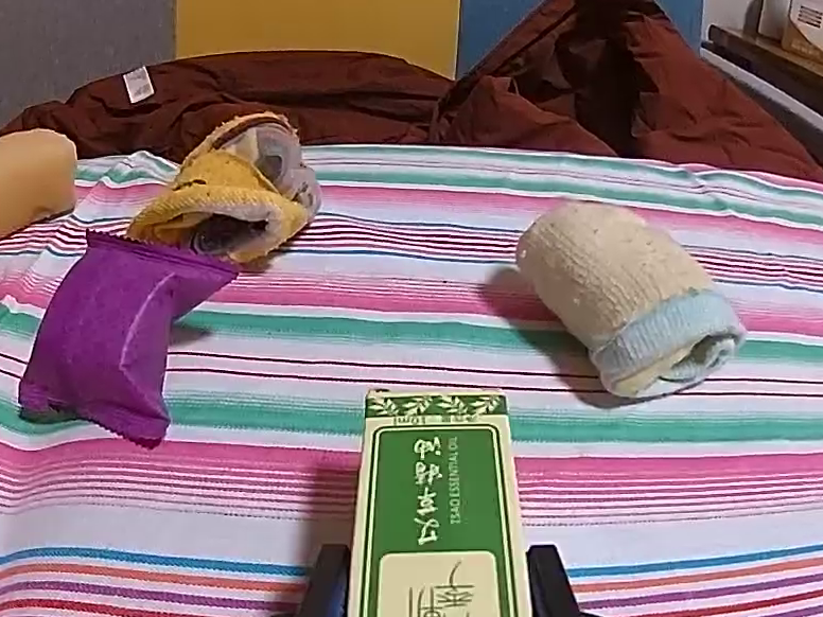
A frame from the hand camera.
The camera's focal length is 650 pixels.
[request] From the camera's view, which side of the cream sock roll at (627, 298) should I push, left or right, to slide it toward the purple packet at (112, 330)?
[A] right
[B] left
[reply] A
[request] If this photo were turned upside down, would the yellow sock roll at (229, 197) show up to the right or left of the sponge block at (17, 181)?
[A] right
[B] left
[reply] B
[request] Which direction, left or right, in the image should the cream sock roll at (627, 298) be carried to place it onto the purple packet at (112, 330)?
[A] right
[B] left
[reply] B
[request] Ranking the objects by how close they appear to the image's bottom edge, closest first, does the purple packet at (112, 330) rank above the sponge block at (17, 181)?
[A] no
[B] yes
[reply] B
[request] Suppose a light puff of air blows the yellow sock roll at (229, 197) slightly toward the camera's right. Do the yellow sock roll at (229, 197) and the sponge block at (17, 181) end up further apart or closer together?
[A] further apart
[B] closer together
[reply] A
